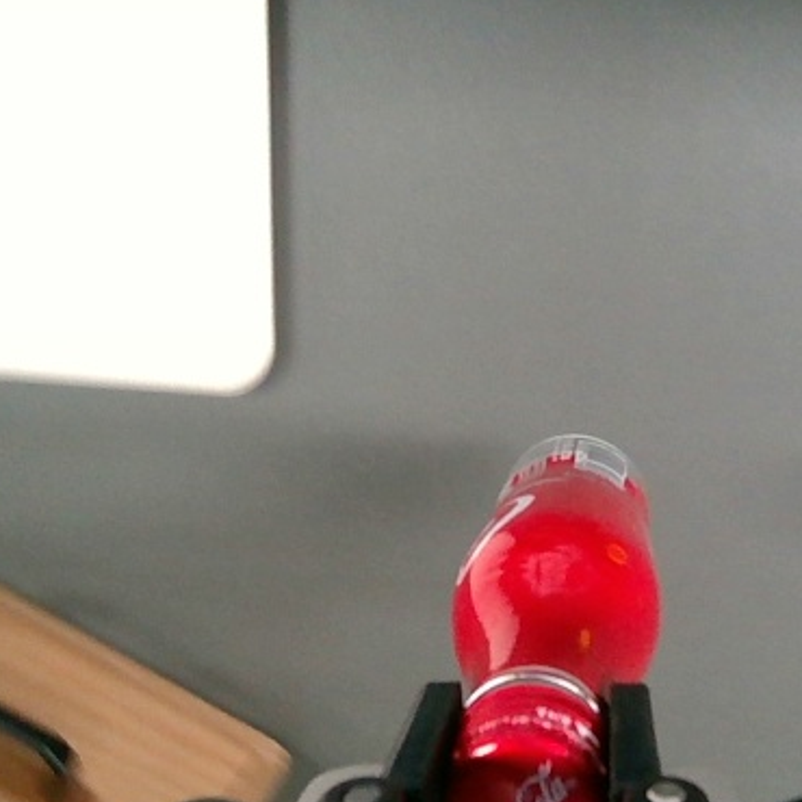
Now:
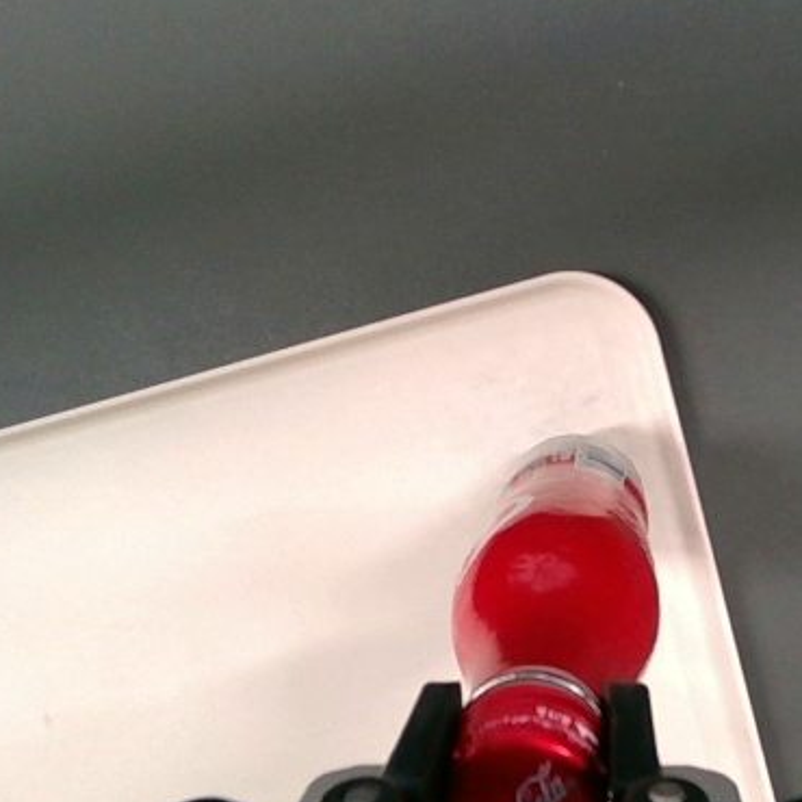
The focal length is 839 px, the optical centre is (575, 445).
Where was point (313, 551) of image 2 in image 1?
[2, 64]
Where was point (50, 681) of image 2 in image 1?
out of view
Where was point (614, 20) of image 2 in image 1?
out of view
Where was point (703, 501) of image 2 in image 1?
[277, 120]
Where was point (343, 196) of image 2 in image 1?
out of view
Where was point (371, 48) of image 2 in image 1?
out of view
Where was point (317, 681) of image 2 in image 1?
out of view
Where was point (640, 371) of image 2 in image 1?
[255, 14]
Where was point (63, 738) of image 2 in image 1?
out of view
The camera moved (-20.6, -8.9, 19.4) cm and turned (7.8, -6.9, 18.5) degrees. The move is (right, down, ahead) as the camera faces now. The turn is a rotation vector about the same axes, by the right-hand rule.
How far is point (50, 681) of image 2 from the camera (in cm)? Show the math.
Match in image 1: out of view, so can't triangulate
Depth ≈ 36.2 cm
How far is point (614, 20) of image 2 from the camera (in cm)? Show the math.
Match in image 1: out of view, so can't triangulate
Depth ≈ 30.9 cm
